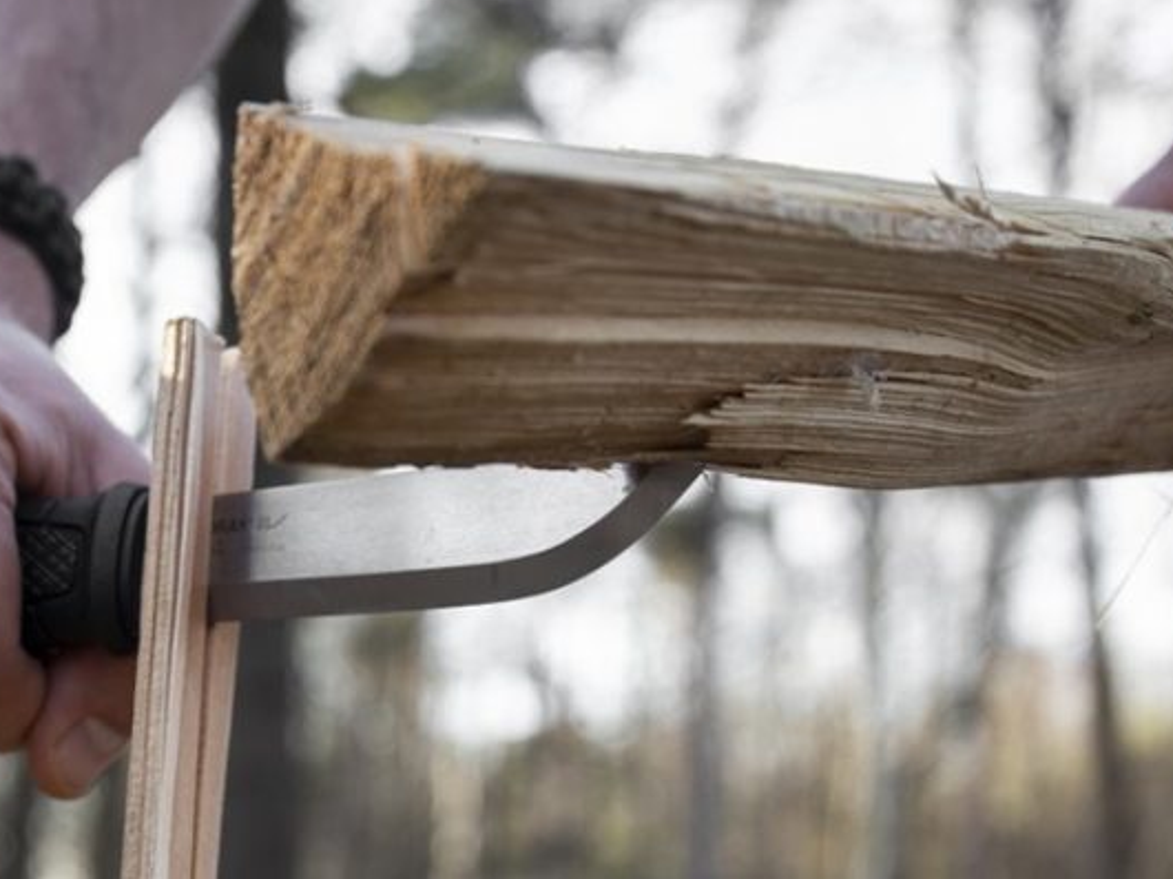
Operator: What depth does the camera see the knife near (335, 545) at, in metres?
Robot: 0.528
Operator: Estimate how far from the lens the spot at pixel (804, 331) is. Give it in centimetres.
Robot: 43.4
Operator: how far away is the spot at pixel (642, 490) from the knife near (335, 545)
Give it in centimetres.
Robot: 7.5
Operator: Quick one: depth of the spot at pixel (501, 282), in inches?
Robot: 15.6
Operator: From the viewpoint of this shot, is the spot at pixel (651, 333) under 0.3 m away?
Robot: nope
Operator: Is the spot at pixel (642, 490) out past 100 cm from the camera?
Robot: nope
